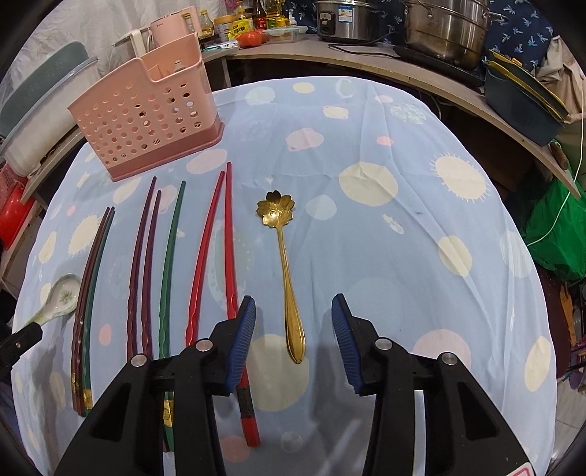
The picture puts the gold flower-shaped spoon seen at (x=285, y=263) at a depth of one hundred fifty-four millimetres.
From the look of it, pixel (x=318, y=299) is one hundred forty millimetres from the camera.
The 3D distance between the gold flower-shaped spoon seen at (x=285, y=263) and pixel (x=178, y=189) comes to one hundred forty-five millimetres.
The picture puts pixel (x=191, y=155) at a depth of two hundred thirty-nine millimetres.
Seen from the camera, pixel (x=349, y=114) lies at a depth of two hundred fifty-five millimetres.
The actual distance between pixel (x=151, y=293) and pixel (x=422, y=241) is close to two hundred ten millimetres.
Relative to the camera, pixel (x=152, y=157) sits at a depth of two hundred thirty-four millimetres.
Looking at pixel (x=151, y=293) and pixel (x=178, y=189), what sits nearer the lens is pixel (x=151, y=293).
